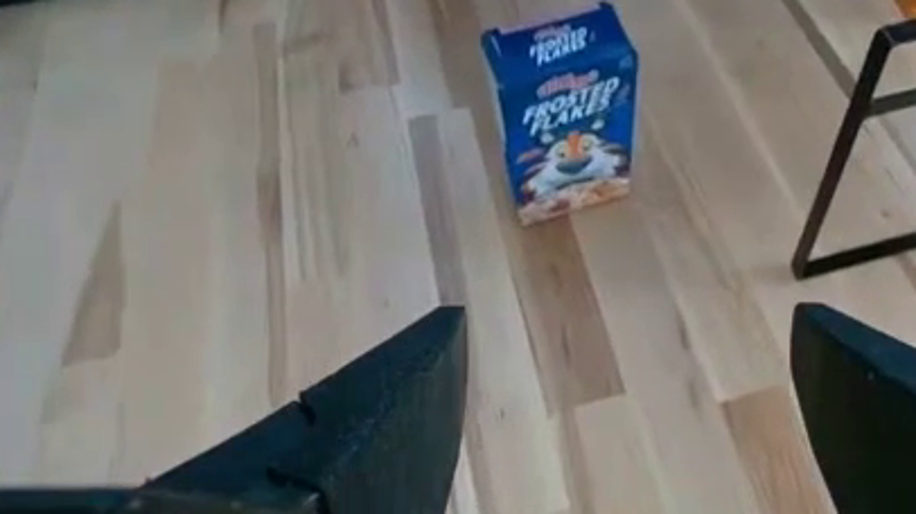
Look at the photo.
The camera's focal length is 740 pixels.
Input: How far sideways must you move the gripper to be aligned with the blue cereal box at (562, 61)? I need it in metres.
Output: left 0.014
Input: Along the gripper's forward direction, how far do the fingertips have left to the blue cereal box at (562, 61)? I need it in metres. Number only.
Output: 0.271
